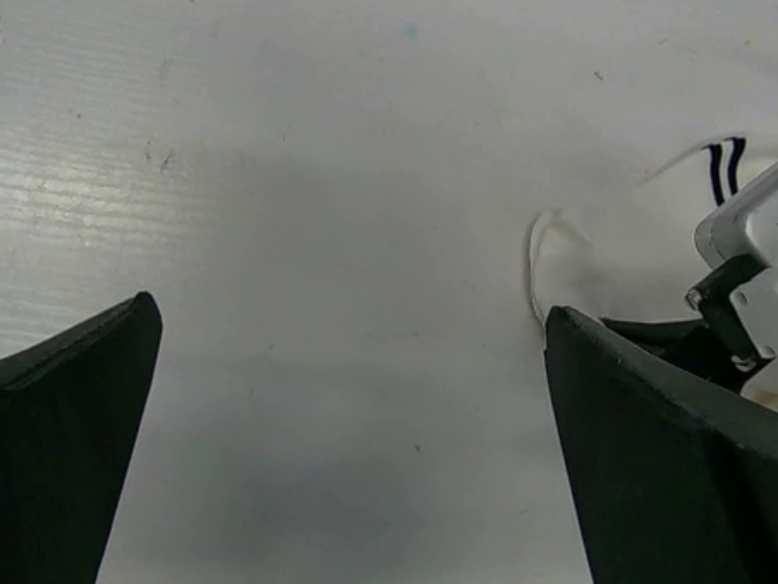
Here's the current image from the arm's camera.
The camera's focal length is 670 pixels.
**Question:** Forward gap along the gripper's pointing direction between gripper tips and the white sock at (617,258)?
A) 12.9 centimeters
B) 6.2 centimeters
**Answer:** A

**Question:** Sideways adjustment for the white sock at (617,258)?
A) 12.6 centimeters left
B) 12.6 centimeters right
**Answer:** B

